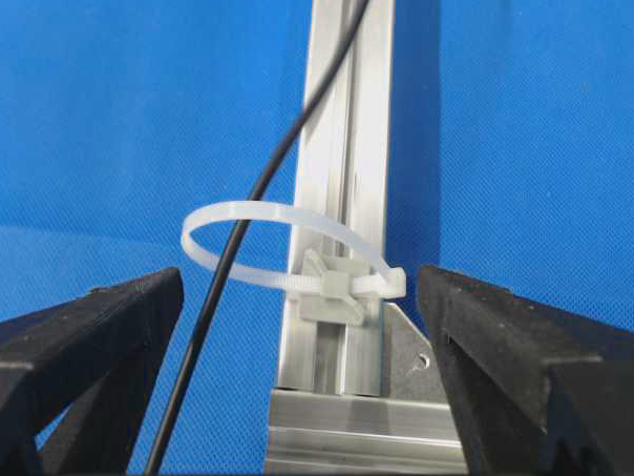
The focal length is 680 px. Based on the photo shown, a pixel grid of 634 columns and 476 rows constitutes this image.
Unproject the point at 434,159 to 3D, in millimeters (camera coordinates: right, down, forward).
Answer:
(43, -29, 253)

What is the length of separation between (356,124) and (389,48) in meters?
0.033

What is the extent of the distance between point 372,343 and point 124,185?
11.0cm

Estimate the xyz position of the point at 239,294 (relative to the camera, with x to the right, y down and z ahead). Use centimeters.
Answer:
(-2.6, 1.9, 22.8)

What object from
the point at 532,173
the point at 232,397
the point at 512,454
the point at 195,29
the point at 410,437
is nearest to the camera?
the point at 512,454

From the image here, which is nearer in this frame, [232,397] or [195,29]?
[232,397]

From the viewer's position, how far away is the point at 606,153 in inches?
10.08

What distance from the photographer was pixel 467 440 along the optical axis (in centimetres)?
12.8

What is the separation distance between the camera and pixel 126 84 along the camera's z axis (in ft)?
0.862

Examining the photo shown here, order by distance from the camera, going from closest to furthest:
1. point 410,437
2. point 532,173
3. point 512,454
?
point 512,454 < point 410,437 < point 532,173

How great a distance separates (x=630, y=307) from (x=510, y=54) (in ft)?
0.359

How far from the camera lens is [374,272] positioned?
0.649 feet

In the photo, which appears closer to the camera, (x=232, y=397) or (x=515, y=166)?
(x=232, y=397)

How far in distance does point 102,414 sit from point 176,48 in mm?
187

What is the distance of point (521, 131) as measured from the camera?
25.9cm

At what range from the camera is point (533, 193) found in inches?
9.77

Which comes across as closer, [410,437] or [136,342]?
[136,342]

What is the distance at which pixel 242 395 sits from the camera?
21.4cm

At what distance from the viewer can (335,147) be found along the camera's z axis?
22.5cm

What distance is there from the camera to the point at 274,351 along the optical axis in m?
0.221

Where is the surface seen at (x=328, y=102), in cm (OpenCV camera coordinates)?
(0.4, -4.6, 23.1)

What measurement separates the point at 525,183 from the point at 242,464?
5.49 inches

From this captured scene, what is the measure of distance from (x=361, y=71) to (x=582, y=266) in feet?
0.334
